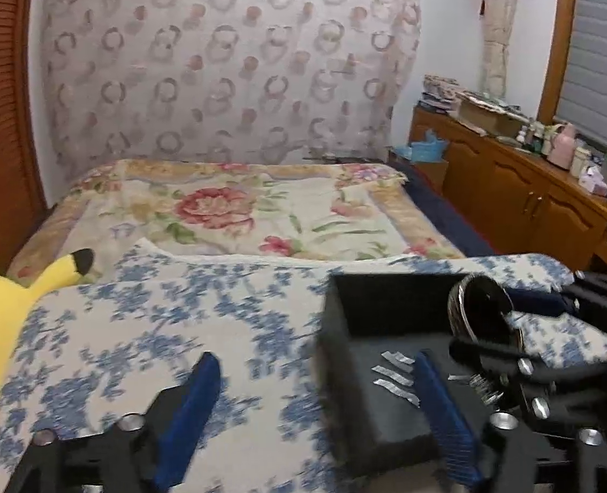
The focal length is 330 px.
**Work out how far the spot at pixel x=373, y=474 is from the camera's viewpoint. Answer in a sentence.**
The distance from the camera to the spot at pixel x=373, y=474 is 0.16m.

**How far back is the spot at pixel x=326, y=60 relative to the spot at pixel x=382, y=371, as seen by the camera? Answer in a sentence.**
The spot at pixel x=326, y=60 is more remote from the camera than the spot at pixel x=382, y=371 by 1.55m.

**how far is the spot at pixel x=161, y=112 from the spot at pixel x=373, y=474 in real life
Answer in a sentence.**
The distance of the spot at pixel x=373, y=474 from the spot at pixel x=161, y=112 is about 2.01m.

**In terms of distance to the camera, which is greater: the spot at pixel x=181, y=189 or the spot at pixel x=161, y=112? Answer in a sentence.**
Given the spot at pixel x=181, y=189 and the spot at pixel x=161, y=112, the farther one from the lens is the spot at pixel x=161, y=112.

